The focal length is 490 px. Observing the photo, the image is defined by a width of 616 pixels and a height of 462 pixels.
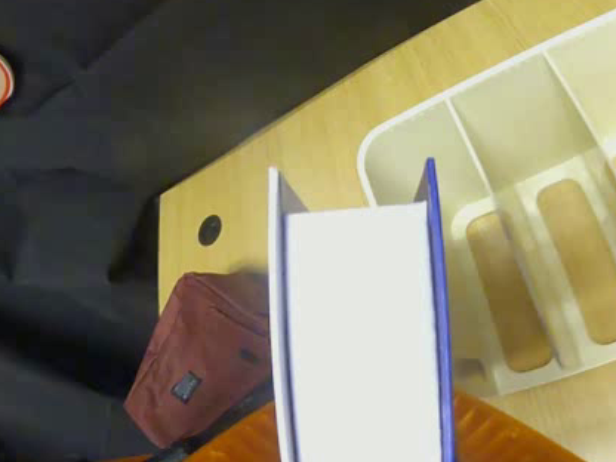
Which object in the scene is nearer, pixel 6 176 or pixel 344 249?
pixel 344 249

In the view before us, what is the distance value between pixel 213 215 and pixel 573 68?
59.7cm

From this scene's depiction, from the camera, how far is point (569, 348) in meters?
0.370

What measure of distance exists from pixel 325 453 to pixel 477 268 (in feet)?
1.248

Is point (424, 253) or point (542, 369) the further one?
point (542, 369)

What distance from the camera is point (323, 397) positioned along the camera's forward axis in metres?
0.105

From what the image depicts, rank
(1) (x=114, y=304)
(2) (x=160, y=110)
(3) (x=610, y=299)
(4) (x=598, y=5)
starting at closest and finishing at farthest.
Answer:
(3) (x=610, y=299) → (4) (x=598, y=5) → (2) (x=160, y=110) → (1) (x=114, y=304)

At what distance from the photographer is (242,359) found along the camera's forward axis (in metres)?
0.508

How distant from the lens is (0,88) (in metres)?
0.474

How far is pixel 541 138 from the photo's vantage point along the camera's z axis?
0.371 meters

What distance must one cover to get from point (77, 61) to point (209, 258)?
1.291 ft

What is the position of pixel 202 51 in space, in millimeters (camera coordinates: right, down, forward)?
(-128, -235, 509)

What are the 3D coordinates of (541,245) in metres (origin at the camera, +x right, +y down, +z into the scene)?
(0.220, 0.019, 0.411)

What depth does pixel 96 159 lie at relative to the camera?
2.308 feet

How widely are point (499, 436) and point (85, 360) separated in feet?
2.917

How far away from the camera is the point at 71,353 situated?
2.634ft

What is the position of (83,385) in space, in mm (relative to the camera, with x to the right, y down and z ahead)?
(-429, 339, 788)

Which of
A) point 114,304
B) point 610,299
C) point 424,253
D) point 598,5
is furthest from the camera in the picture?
point 114,304

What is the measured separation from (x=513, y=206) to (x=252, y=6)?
0.362 metres

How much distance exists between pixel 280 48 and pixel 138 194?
47.2 cm

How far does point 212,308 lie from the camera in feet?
1.764

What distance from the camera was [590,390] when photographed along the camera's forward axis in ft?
1.149

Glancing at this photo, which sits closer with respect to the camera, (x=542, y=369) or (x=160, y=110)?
(x=542, y=369)
